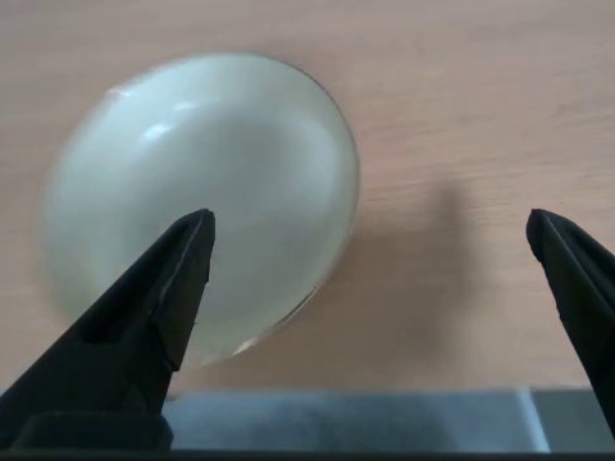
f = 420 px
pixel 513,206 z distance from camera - 19.8 centimeters.
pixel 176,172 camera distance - 25.4 centimeters.
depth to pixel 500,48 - 23.7 centimeters.
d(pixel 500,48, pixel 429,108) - 5.9 centimeters.
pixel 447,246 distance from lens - 19.9 centimeters.
